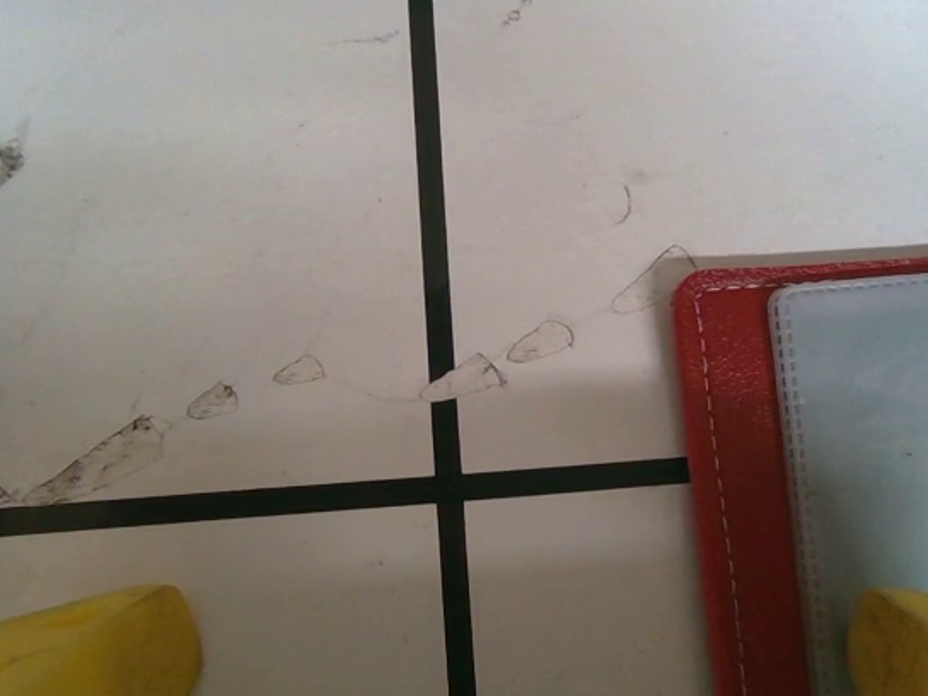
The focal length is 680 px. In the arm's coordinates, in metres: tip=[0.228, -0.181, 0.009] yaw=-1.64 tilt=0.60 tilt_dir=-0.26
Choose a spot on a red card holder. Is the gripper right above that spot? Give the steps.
Red card holder: at (720, 306)
Spot straight below the gripper: (512, 612)
Offset right in the image ≈ 0.030 m
Offset up in the image ≈ 0.045 m
Image right, in the arm's axes = (cos(yaw), sin(yaw)) = (cos(-1.64), sin(-1.64)) = (-0.069, -0.998)
Image up, in the arm's axes = (-sin(yaw), cos(yaw)) = (0.998, -0.069)
Move = offset right × image right + offset up × image up = 0.030 × (-0.069, -0.998) + 0.045 × (0.998, -0.069) = (0.043, -0.033) m
Goal = tip + move = (0.228, -0.181) + (0.043, -0.033) = (0.271, -0.214) m
Distance to move = √(0.043² + (-0.033)²) = 0.054 m
Lined up (within 0.02 m)? 0.054 ≥ 0.02, so no
